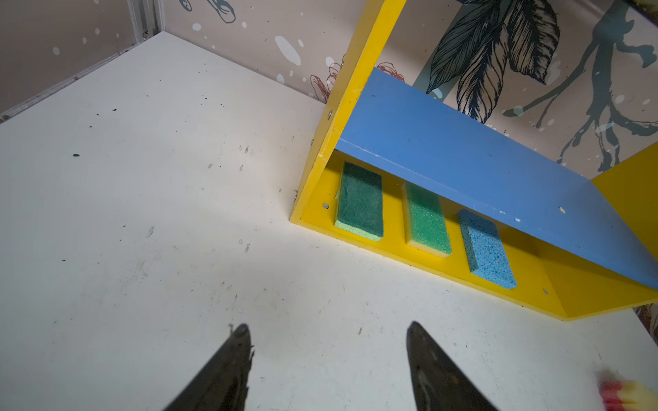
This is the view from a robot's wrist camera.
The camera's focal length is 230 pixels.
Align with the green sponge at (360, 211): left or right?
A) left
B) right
B)

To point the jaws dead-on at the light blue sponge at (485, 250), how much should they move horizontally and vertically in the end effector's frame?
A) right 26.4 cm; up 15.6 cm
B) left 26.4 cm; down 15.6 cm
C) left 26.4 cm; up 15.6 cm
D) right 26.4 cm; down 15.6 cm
D)

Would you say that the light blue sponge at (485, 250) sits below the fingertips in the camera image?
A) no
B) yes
A)

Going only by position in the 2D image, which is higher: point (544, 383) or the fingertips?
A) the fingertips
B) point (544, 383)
A)

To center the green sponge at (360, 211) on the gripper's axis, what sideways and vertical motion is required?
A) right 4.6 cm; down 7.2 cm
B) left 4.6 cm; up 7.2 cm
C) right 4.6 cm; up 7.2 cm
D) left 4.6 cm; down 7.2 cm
A)

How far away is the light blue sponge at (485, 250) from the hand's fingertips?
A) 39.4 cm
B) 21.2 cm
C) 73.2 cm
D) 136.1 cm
A)

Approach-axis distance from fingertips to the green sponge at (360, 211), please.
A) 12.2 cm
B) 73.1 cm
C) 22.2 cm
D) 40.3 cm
C)

